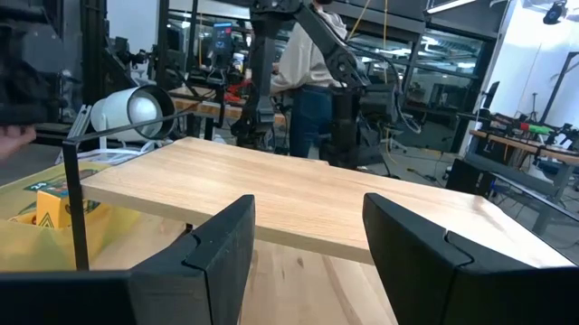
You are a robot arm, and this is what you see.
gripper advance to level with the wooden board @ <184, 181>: 15.2 centimeters
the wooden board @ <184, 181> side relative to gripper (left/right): left
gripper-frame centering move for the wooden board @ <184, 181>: 10.6 centimeters to the left, 5.6 centimeters down
